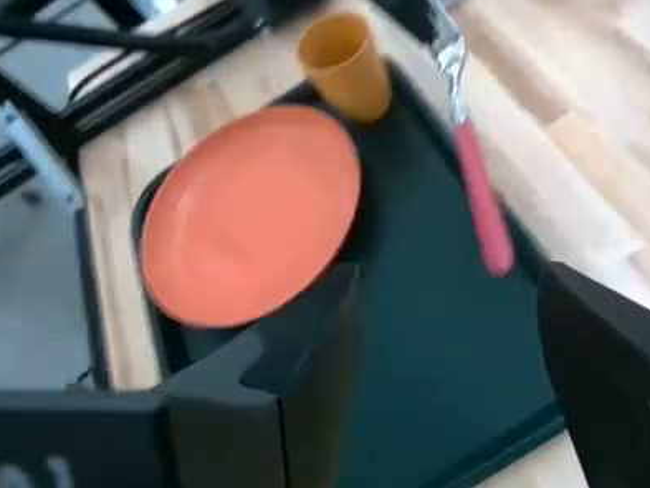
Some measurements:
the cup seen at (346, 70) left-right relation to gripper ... left
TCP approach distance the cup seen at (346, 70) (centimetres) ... 43.8
